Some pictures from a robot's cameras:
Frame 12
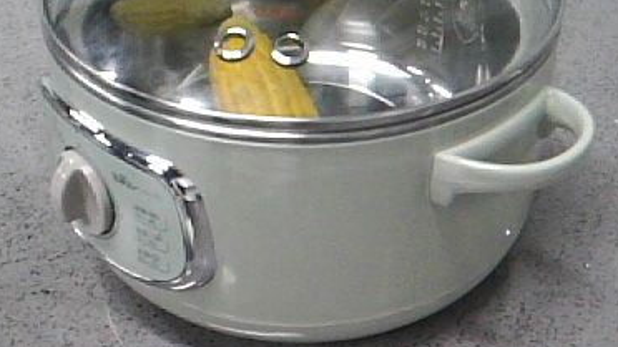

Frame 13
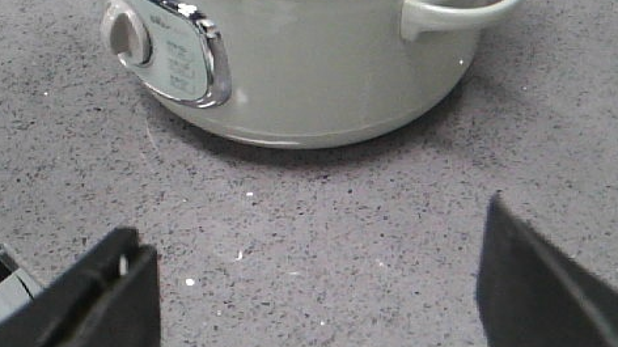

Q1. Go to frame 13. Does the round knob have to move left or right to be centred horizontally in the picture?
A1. Right

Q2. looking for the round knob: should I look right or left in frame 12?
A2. Left

